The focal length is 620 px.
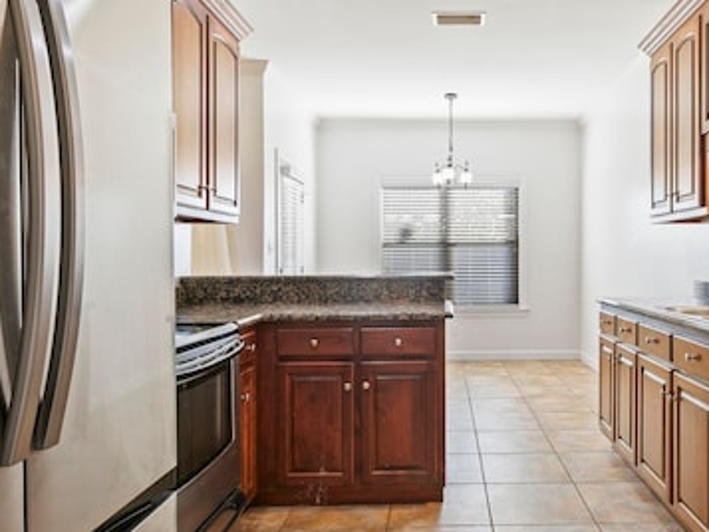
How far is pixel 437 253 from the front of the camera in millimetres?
6829

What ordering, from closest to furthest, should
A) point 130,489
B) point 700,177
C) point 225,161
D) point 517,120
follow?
point 130,489, point 700,177, point 225,161, point 517,120

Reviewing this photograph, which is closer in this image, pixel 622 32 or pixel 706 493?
pixel 706 493

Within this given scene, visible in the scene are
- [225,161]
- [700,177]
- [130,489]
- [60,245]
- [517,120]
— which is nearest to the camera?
[60,245]

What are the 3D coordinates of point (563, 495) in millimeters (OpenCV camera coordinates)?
(1053, 1159, 2981)

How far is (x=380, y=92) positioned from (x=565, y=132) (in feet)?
7.51

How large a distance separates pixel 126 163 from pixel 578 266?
6.11 metres

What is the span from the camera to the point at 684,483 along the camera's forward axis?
234 centimetres

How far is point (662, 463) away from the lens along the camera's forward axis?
2.56m

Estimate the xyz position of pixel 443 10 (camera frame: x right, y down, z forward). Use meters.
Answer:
(0.54, -1.51, 3.58)

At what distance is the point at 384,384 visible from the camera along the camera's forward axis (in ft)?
9.86

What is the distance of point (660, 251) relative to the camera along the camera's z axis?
4.14 meters

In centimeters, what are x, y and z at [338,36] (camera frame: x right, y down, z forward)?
(-8, -152, 415)

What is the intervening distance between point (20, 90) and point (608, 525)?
272cm

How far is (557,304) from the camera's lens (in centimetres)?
657

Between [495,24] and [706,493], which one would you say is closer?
[706,493]

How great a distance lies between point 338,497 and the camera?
308 centimetres

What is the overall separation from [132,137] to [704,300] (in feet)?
10.8

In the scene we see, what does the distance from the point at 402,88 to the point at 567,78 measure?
143cm

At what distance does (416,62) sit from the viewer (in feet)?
15.2

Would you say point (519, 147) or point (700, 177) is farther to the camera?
point (519, 147)

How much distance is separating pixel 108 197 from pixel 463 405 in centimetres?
412

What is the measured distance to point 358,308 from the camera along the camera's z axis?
3311 mm
